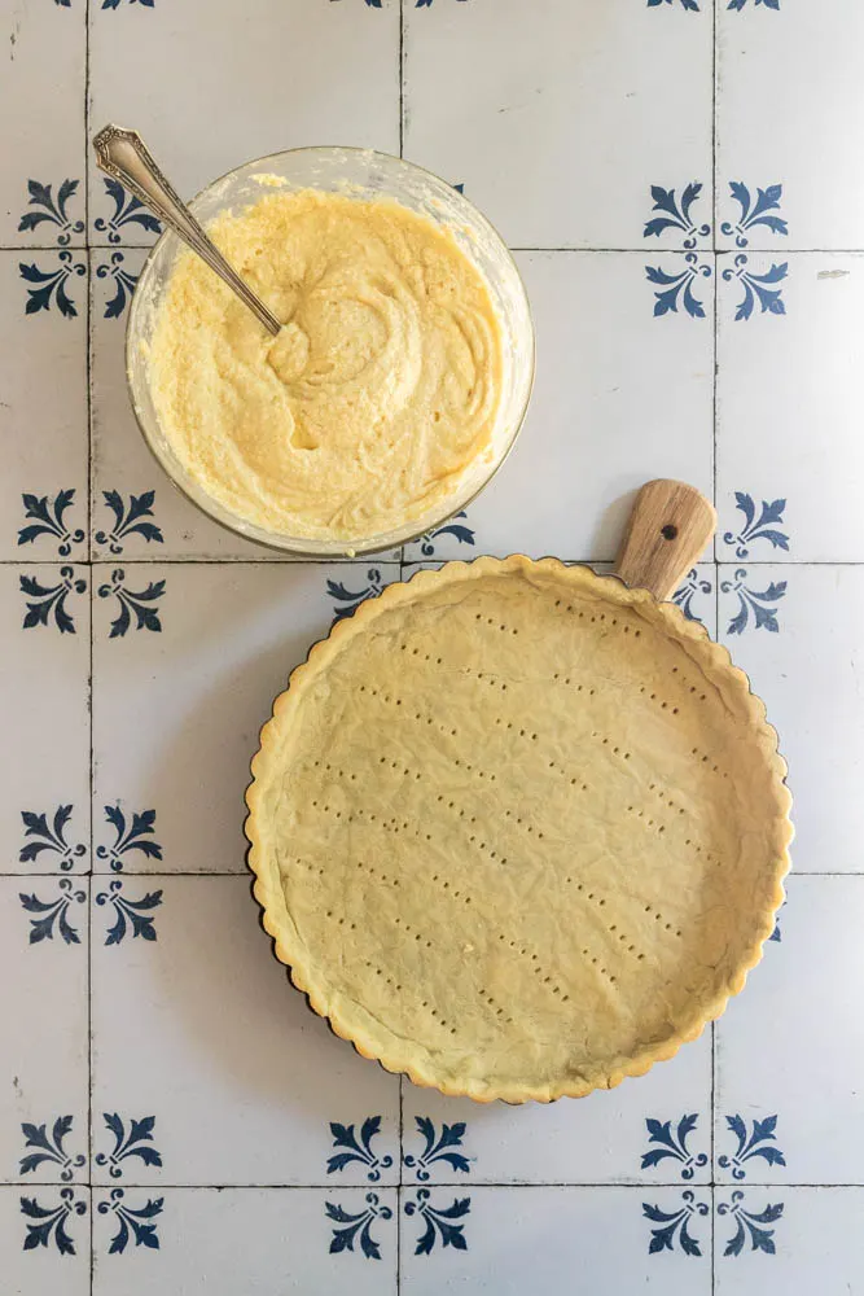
Estimate the real-world distance between the unbaked pie crust at x=518, y=828 and the glass mixing bowl at x=359, y=187. Roughly is fine.
32 centimetres

how far away is the glass mixing bowl at x=359, y=187 from the camera in this shot
Roughly is fine.
79 centimetres

Give me the depth of the unbaked pie crust. Roughly is fine.
82 centimetres

What's the range from the camera to the spot at pixel x=697, y=902? Roughly is fine.
82 centimetres

